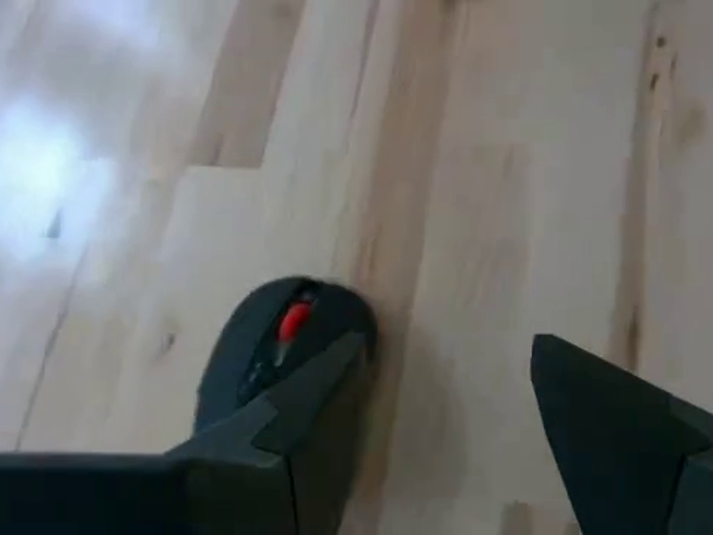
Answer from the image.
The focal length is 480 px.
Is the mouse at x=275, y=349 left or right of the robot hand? Left.
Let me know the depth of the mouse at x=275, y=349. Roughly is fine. 171 mm.
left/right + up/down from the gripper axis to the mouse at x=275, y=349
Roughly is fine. Left: 56 mm; down: 29 mm.
